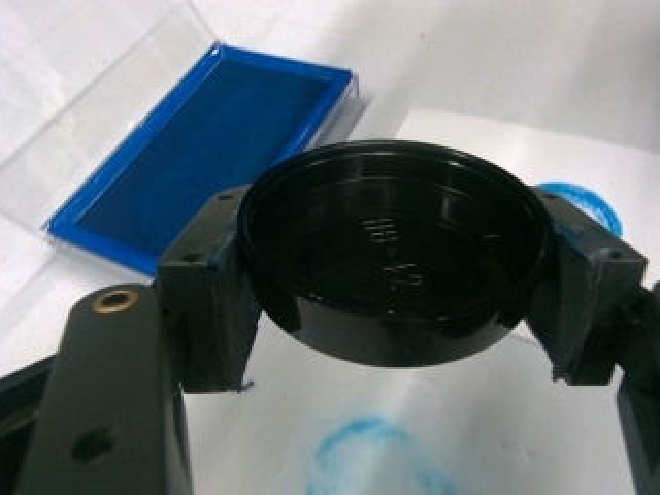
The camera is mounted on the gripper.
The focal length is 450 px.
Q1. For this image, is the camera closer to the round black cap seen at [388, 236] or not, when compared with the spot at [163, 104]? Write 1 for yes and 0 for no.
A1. 1

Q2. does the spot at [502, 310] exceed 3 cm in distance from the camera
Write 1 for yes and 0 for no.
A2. 1

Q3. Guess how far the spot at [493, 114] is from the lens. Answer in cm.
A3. 21.6 cm

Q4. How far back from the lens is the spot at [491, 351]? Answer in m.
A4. 0.155 m

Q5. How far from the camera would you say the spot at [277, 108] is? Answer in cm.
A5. 22.0 cm

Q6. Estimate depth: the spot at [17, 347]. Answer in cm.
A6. 18.7 cm

